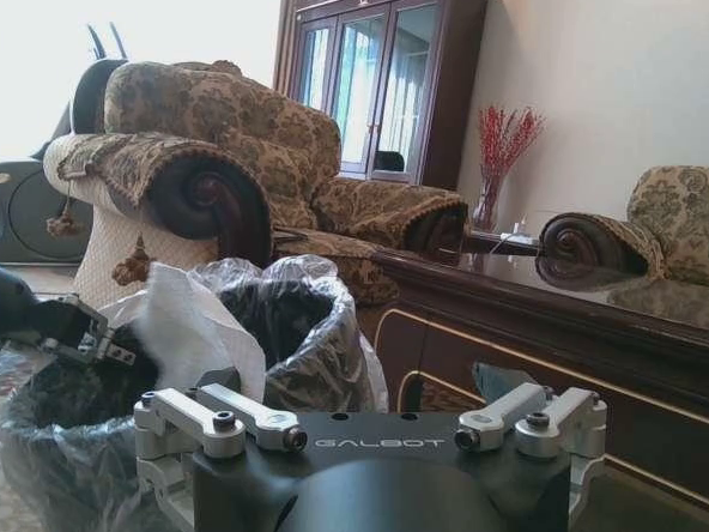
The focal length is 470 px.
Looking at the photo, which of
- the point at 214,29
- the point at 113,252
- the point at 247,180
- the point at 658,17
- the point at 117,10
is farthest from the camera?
the point at 214,29

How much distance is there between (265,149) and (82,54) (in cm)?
209.2

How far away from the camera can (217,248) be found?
3.597ft

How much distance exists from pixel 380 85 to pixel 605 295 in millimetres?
2745

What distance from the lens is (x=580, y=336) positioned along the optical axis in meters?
0.621

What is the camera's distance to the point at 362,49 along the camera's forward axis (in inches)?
129.82

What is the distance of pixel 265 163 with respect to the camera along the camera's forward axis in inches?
65.26

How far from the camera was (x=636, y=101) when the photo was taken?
244.4 cm

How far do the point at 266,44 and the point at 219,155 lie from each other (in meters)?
3.208

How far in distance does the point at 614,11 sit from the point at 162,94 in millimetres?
2398

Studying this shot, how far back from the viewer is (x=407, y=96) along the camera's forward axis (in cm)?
303.2

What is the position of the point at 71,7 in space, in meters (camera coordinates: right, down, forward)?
(-1.777, -1.622, 2.853)

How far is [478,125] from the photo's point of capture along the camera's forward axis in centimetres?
307.2

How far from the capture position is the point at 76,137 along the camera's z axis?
4.699 feet

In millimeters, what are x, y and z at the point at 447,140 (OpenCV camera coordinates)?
(589, -799, 3000)

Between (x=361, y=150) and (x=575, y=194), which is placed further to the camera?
(x=361, y=150)

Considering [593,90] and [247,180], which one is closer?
[247,180]

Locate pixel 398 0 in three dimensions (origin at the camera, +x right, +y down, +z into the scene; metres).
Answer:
(0.280, -1.711, 3.003)

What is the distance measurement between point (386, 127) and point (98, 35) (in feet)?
5.704

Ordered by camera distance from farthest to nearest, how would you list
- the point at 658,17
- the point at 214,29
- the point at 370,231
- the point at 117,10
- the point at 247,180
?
the point at 214,29 → the point at 117,10 → the point at 658,17 → the point at 370,231 → the point at 247,180

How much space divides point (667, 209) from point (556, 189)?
2.280 ft

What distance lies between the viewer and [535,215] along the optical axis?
109.97 inches

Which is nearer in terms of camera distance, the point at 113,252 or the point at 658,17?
the point at 113,252
